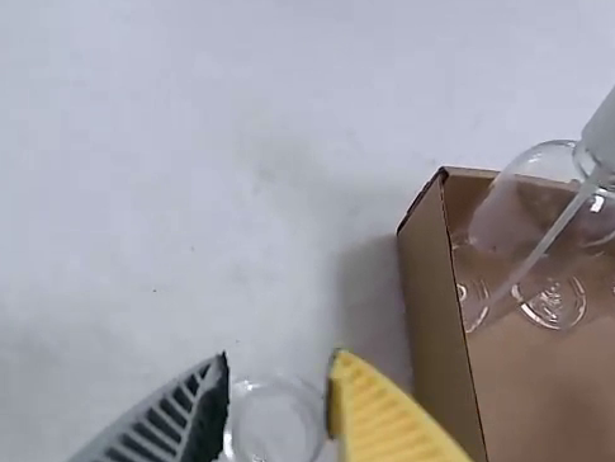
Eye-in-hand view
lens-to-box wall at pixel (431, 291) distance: 223mm.
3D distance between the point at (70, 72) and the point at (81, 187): 62mm.
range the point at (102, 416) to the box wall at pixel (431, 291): 131mm.
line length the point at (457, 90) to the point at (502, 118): 28mm.
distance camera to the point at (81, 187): 237mm.
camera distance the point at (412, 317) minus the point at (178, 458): 148mm.
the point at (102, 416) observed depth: 198mm.
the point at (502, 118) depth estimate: 311mm.
